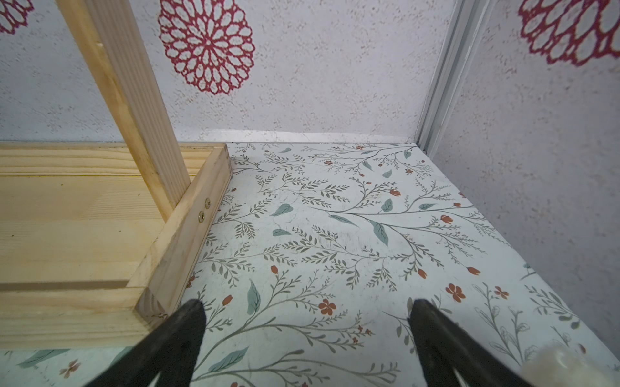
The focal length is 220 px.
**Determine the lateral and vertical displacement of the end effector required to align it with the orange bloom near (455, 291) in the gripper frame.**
5.9 inches to the right / 3.9 inches down

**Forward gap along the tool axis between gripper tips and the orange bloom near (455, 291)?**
3.7 inches

